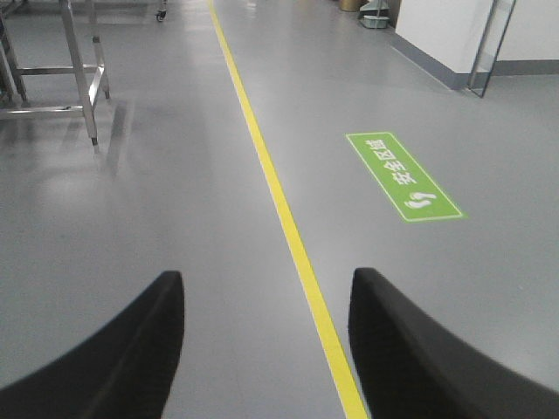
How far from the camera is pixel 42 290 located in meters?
1.384

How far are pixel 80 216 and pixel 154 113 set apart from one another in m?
0.931

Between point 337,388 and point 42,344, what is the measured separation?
0.829 metres

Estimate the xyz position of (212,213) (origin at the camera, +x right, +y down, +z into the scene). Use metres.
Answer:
(-0.230, 0.093, 1.738)

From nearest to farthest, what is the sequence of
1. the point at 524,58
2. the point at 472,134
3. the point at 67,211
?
the point at 67,211, the point at 472,134, the point at 524,58

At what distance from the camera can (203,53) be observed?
334.9 cm

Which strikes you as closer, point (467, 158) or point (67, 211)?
point (67, 211)

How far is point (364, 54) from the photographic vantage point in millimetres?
3527

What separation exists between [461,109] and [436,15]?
0.841 m

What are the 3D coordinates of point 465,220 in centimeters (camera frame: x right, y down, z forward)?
(80.5, 12.3, 179.0)

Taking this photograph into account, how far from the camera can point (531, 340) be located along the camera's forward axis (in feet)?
4.310

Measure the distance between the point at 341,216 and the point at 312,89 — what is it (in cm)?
134.8

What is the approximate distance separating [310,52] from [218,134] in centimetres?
158.4

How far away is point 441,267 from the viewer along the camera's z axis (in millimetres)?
1554

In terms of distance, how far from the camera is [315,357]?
122.7cm

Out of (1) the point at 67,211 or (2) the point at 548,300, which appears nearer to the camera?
(2) the point at 548,300

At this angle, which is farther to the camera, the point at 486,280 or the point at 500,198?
the point at 500,198

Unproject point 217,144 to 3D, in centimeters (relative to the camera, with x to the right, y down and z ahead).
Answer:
(-26.9, -23.6, 220.5)

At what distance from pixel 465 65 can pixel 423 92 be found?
34.7 cm

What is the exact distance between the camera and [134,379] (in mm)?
75

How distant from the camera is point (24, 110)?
2.047 metres

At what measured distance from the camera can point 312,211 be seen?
5.843 feet

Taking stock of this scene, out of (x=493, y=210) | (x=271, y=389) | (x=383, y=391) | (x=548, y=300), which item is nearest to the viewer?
(x=383, y=391)
